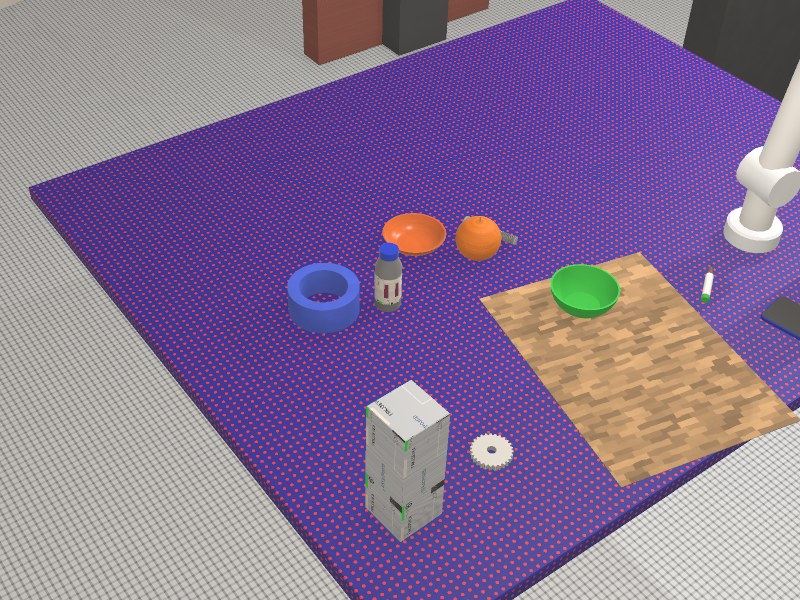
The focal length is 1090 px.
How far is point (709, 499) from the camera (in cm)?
242.9
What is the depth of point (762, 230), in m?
1.832
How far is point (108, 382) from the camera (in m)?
2.646
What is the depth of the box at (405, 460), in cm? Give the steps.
Real size ≈ 9.8 cm
Opposite edges: (366, 460), (445, 461)
Apparent size = sqrt((445 - 366)^2 + (461 - 460)^2) = 79 px
Depth = focal length * real size / apparent size = 1090 * 9.8 / 79 = 135.2 cm
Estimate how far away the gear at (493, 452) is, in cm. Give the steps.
Real size ≈ 5.9 cm
Opposite edges: (470, 448), (512, 456)
Apparent size = sqrt((512 - 470)^2 + (456 - 448)^2) = 43 px
Depth = focal length * real size / apparent size = 1090 * 5.9 / 43 = 149.6 cm
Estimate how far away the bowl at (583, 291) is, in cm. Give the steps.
Real size ≈ 10.6 cm
Opposite edges: (551, 291), (619, 291)
Apparent size = 619 - 551 = 68 px
Depth = focal length * real size / apparent size = 1090 * 10.6 / 68 = 169.9 cm
